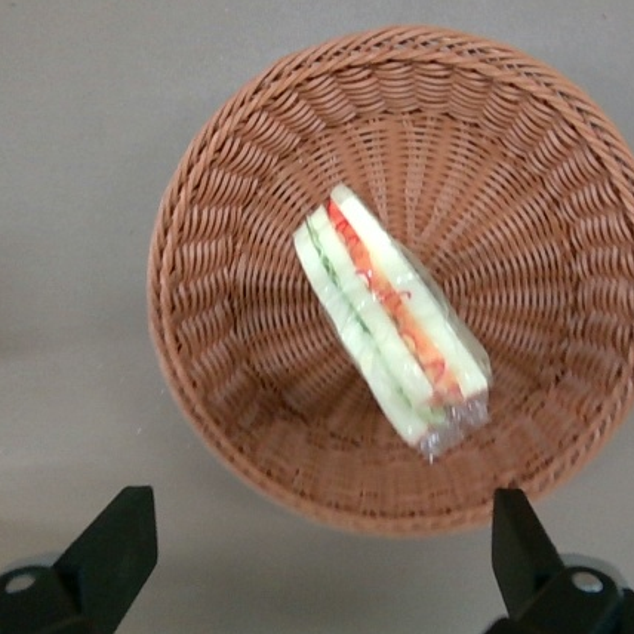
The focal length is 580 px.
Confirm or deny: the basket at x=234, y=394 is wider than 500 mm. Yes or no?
No.
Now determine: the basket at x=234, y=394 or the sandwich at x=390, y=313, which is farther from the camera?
basket
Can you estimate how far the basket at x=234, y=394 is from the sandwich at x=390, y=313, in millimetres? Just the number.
135
